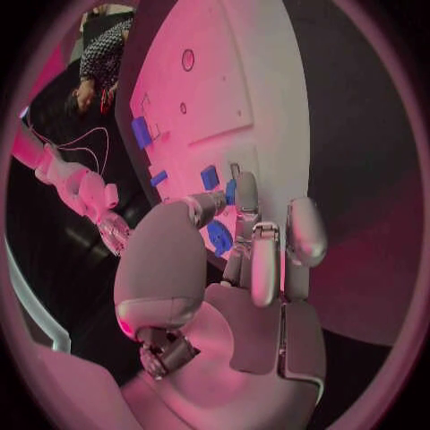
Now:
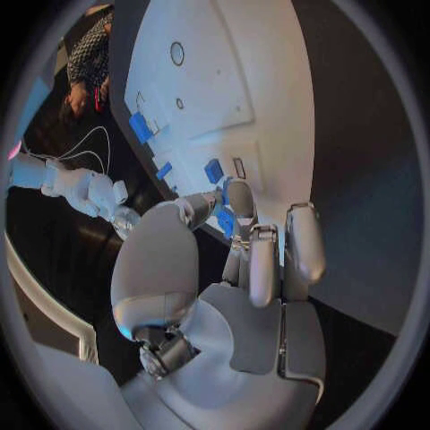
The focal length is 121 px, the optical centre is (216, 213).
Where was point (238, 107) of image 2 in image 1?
[239, 112]
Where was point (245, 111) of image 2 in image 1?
[246, 115]
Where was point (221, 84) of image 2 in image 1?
[225, 90]
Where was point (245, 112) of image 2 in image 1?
[245, 116]
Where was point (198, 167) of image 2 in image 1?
[194, 174]
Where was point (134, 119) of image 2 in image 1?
[136, 123]
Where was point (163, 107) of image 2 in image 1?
[167, 111]
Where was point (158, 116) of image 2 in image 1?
[160, 120]
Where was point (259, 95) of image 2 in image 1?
[259, 101]
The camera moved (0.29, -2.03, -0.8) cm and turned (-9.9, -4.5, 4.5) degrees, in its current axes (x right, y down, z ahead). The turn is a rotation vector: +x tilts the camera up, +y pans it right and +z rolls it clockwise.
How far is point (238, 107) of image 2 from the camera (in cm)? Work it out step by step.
Match in image 1: (239, 112)
Lens distortion: too large to triangulate
Depth: about 8.9 cm
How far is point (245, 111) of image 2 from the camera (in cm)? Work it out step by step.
Match in image 1: (246, 115)
Lens distortion: too large to triangulate
Depth: about 8.8 cm
